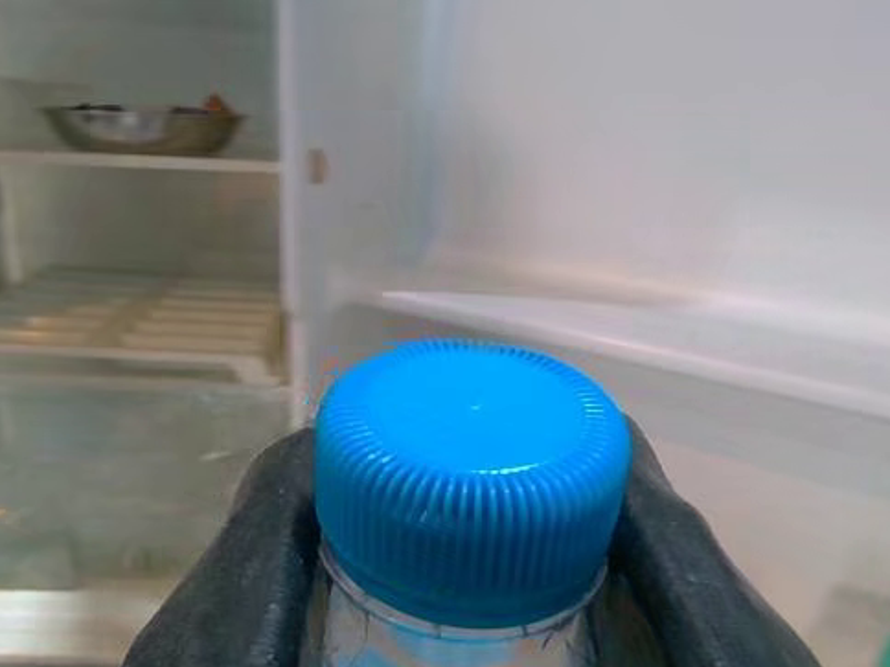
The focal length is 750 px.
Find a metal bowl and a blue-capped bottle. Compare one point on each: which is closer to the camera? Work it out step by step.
Metal bowl: at (92, 129), depth ≈ 52.9 cm
Blue-capped bottle: at (473, 462), depth ≈ 6.4 cm
Comparison: 6.4 < 52.9
Closer: blue-capped bottle
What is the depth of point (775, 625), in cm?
6.2
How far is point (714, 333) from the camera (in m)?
0.286
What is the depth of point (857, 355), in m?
0.265
